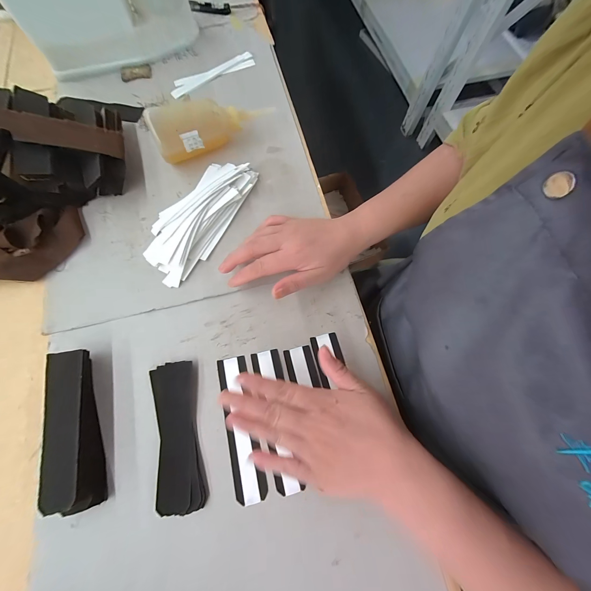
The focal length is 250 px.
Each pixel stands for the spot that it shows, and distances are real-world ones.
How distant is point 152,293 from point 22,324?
150 millimetres

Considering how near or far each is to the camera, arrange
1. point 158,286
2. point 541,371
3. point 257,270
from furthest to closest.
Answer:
point 158,286 → point 257,270 → point 541,371

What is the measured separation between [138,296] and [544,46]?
0.426m

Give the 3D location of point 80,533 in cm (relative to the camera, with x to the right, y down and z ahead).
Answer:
(-20.3, 22.5, 23.9)

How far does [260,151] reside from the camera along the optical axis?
0.374 metres

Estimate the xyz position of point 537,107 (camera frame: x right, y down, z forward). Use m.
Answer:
(0.168, -0.131, 0.176)

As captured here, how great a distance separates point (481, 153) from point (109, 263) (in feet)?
1.433

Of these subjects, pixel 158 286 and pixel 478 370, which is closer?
pixel 478 370

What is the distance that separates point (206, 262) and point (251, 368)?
14.6 cm

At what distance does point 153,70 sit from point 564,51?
543 mm

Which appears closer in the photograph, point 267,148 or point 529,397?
point 529,397

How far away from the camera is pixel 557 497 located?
146 mm

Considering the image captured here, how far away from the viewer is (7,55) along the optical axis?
0.455 metres

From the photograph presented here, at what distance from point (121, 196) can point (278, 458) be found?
0.388m

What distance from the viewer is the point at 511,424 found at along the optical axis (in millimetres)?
167

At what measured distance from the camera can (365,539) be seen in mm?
236

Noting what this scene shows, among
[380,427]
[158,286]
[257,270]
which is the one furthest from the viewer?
[158,286]

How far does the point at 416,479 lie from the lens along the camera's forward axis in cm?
19.7

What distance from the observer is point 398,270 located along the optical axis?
0.398 metres

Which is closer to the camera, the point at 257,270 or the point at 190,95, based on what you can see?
the point at 257,270

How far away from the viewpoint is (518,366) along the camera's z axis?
0.167 metres

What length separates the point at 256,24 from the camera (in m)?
0.469

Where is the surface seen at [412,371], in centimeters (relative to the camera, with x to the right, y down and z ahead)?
(12.9, 8.4, 27.8)
